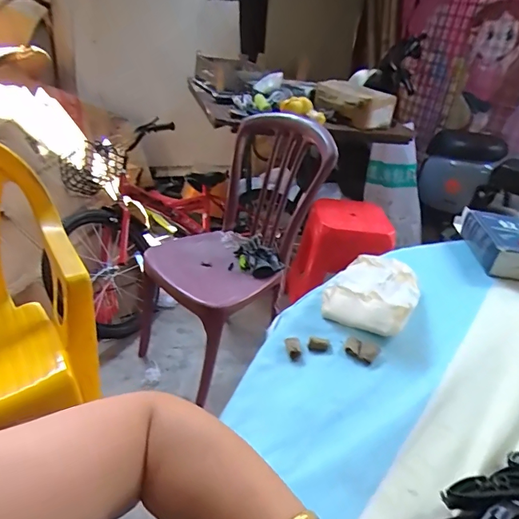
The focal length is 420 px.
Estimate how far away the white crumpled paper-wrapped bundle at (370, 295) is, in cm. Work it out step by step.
Endpoints: (322, 295), (420, 295)
Physical size ≈ 12.7 cm
Size in the image = 420 − 322 = 98 px
Depth = focal length × physical size / size in the image = 420 × 12.7 / 98 = 54.4 cm
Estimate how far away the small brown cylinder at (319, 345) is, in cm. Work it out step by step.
Endpoints: (307, 345), (329, 345)
Physical size ≈ 2.5 cm
Size in the image = 329 − 307 = 22 px
Depth = focal length × physical size / size in the image = 420 × 2.5 / 22 = 47.7 cm
